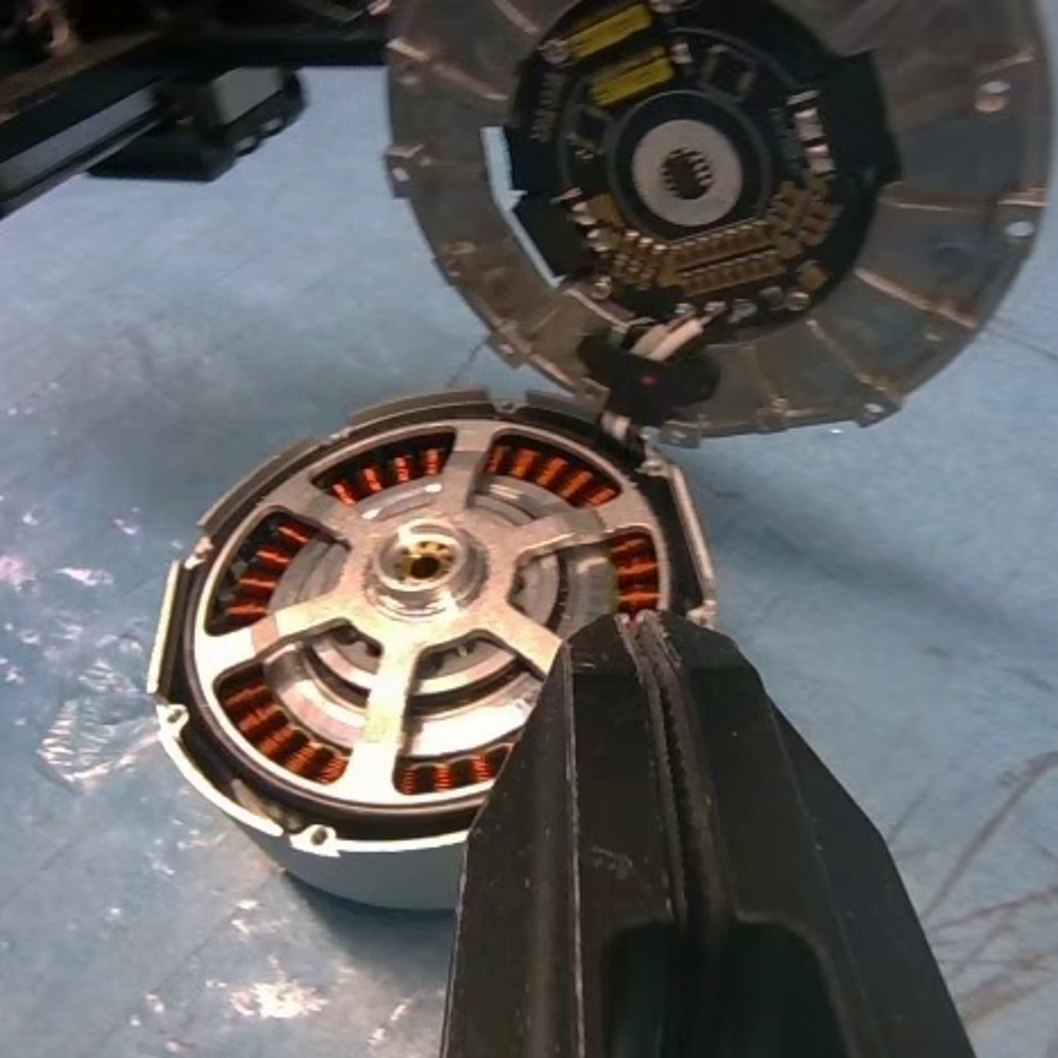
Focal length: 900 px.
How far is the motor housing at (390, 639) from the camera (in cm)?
14.9
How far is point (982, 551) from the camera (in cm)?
17.8
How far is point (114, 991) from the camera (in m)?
0.14
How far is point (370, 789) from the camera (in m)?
0.13
